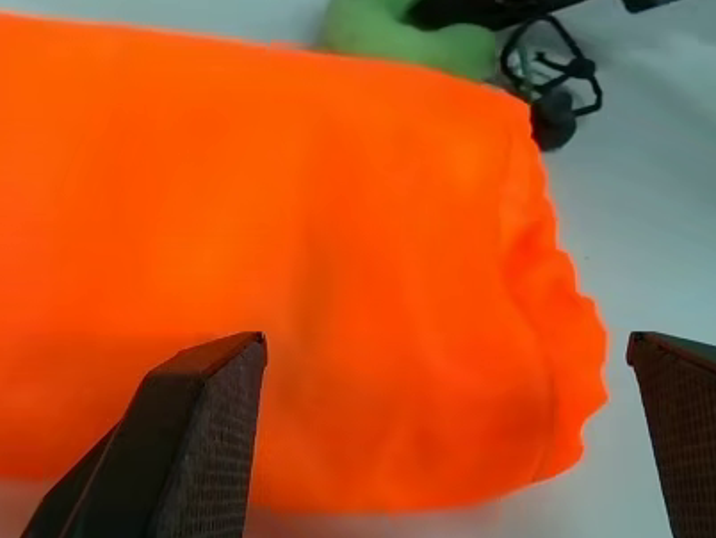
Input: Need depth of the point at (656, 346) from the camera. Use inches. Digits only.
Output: 3.7
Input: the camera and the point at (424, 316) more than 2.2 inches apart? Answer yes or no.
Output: Yes
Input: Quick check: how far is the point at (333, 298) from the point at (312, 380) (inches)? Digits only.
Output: 0.6
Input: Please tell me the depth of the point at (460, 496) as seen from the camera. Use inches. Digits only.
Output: 4.9
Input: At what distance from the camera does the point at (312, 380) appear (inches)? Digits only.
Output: 4.7
